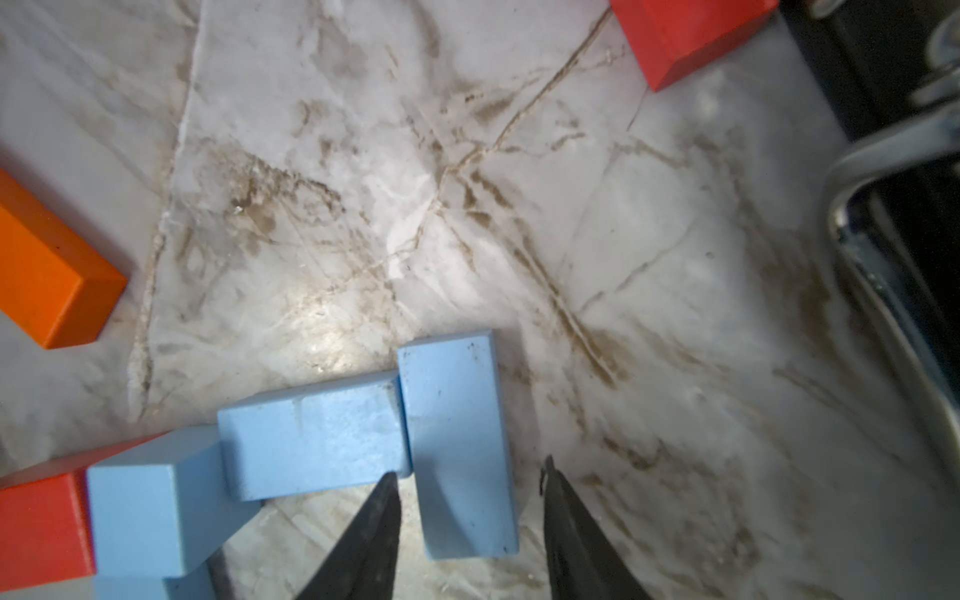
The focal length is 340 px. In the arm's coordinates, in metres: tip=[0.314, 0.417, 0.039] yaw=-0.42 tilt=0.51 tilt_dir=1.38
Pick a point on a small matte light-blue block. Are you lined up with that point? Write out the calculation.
Small matte light-blue block: pixel (451, 405)
Where the gripper would land: (476, 485)
Offset right in the picture ~ -0.008 m
Offset up in the picture ~ 0.022 m
Picture right, in the arm's axes = (cos(yaw), sin(yaw)) = (cos(-0.42), sin(-0.42)) = (0.913, -0.408)
Picture up, in the arm's axes = (-sin(yaw), cos(yaw)) = (0.408, 0.913)
Move = offset right * picture right + offset up * picture up = -0.008 * (0.913, -0.408) + 0.022 * (0.408, 0.913) = (0.002, 0.023) m
Goal = tip + move = (0.314, 0.417) + (0.002, 0.023) = (0.316, 0.440) m
Length of the move = sqrt(0.002**2 + 0.023**2) = 0.023 m
Lined up (within 0.02 m)? 0.023 >= 0.02, so no
